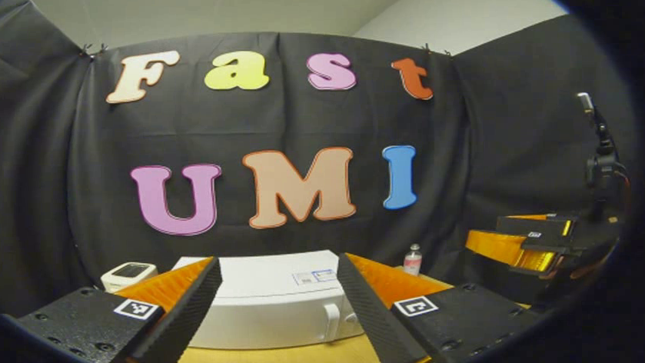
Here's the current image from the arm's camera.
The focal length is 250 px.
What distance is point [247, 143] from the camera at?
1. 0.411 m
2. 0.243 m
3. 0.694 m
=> 3. 0.694 m
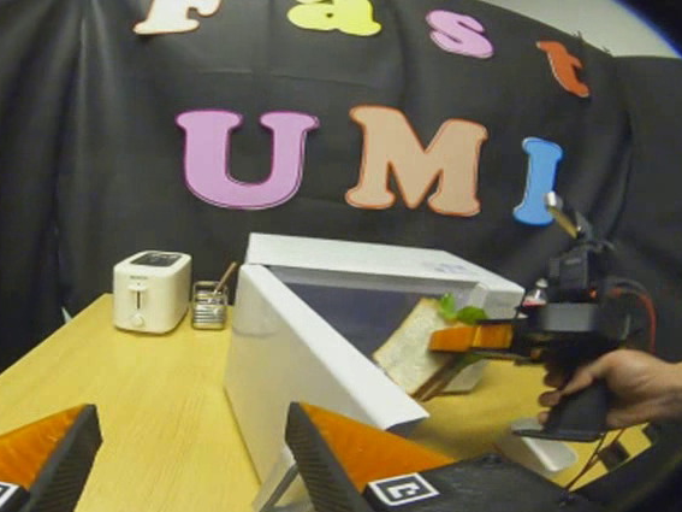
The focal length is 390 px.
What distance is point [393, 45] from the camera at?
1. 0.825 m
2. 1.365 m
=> 1. 0.825 m
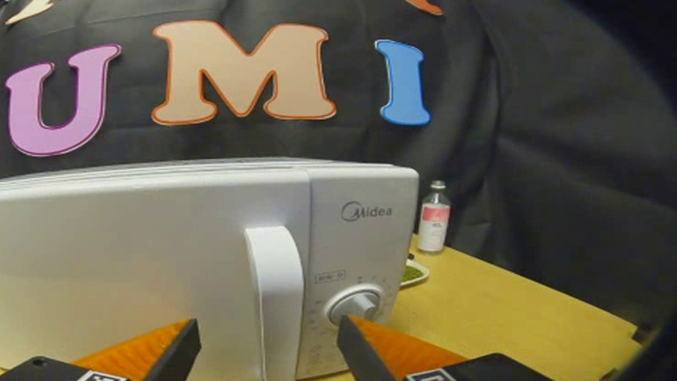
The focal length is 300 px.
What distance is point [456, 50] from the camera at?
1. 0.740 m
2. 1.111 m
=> 1. 0.740 m
